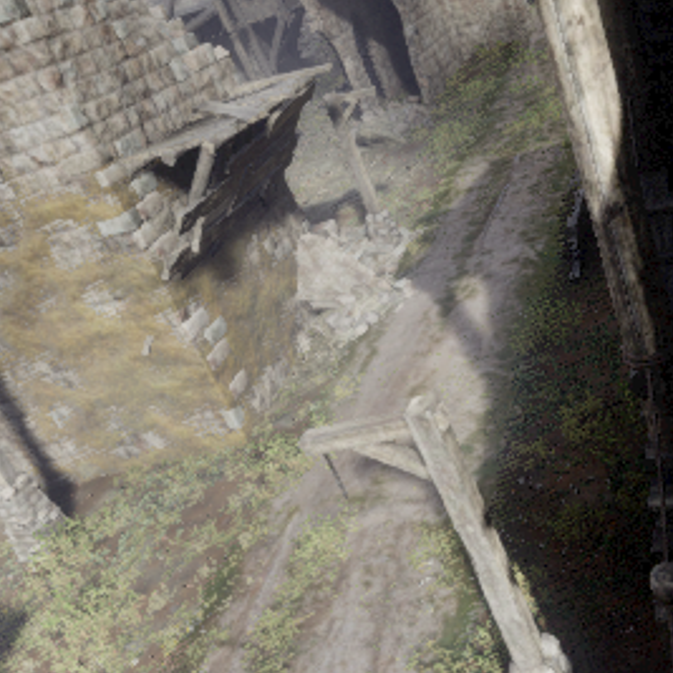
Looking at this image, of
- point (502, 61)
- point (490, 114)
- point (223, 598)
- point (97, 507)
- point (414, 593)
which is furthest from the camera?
point (502, 61)

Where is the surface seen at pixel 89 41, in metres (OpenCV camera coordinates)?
(-4.58, -5.73, 16.11)

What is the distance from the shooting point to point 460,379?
16.7m

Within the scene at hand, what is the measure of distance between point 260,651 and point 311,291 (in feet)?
31.9

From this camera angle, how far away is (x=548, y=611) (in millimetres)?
11507

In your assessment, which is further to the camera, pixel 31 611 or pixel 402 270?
pixel 402 270

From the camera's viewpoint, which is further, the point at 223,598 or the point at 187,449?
the point at 187,449

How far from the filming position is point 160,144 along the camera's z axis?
55.3 ft

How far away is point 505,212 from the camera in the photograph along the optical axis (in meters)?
21.9

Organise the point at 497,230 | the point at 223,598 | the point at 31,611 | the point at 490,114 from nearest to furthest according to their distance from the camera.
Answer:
the point at 223,598, the point at 31,611, the point at 497,230, the point at 490,114

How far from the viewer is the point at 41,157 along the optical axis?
1617 centimetres

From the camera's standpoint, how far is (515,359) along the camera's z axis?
16.5 metres

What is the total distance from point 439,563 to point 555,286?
7490mm

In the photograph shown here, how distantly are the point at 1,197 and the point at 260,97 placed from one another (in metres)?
5.24

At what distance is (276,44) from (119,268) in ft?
94.0

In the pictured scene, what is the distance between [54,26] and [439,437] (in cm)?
1156

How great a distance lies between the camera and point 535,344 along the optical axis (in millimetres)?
16662

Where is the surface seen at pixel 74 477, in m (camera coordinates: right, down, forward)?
(-5.50, 2.88, 20.66)

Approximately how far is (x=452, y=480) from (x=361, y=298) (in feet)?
41.9

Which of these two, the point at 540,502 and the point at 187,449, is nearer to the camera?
the point at 540,502

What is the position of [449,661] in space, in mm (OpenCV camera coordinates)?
(1646, 4233, 11615)

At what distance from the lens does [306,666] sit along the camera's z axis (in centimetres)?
1282

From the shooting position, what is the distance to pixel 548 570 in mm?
12088
